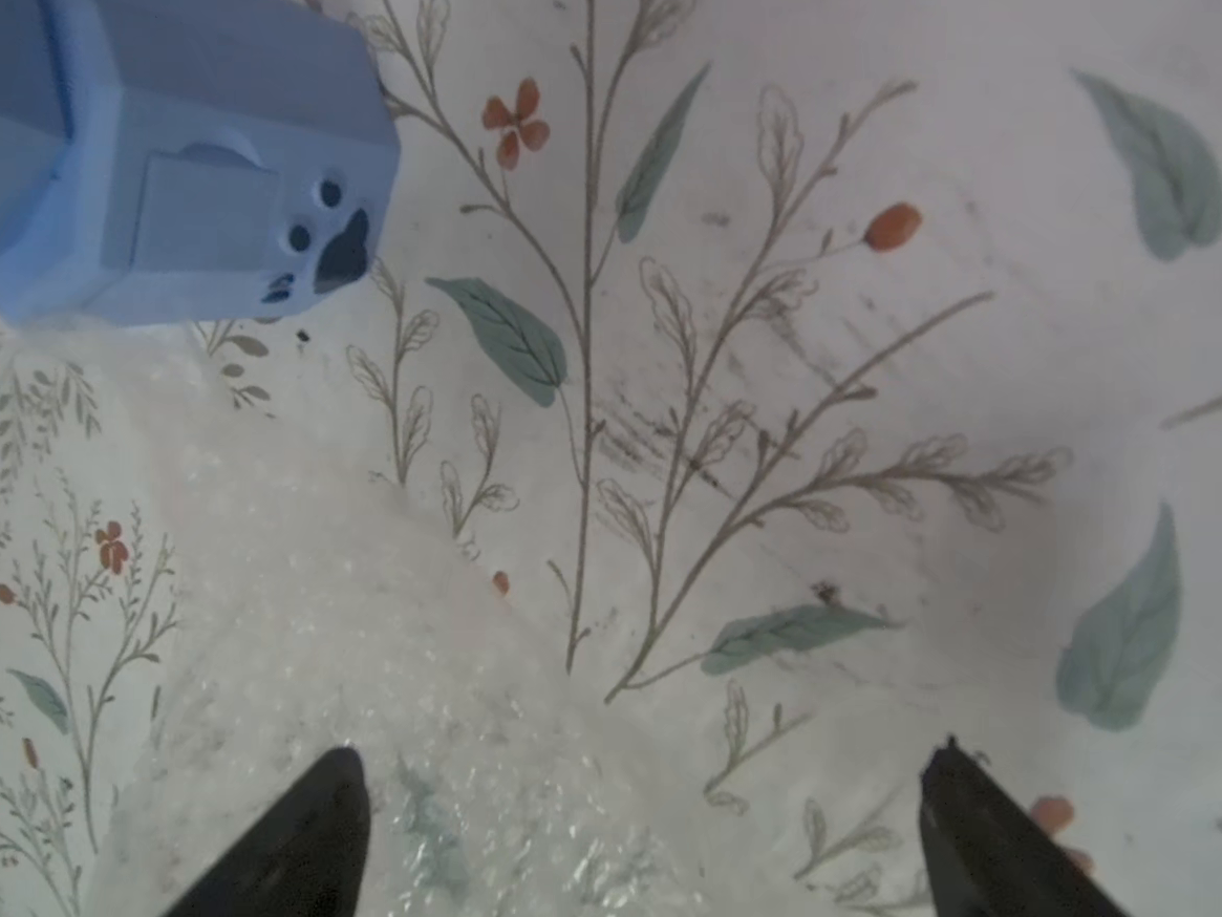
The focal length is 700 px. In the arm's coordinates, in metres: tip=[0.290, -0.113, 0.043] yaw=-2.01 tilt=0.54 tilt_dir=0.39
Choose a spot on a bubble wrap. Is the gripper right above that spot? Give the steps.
Bubble wrap: at (538, 915)
Where the gripper would land: (728, 675)
Error right in the picture ≈ -0.042 m
Error up in the picture ≈ -0.061 m
Picture right, in the arm's axes = (cos(yaw), sin(yaw)) = (cos(-2.01), sin(-2.01)) = (-0.425, -0.905)
Picture up, in the arm's axes = (-sin(yaw), cos(yaw)) = (0.905, -0.425)
Move = error right × picture right + error up × picture up = -0.042 × (-0.425, -0.905) + (-0.061) × (0.905, -0.425) = (-0.037, 0.064) m
Goal = tip + move = (0.290, -0.113) + (-0.037, 0.064) = (0.253, -0.049) m
Length of the move = √((-0.037)² + 0.064²) = 0.074 m
Lined up (within 0.02 m)? 0.074 ≥ 0.02, so no
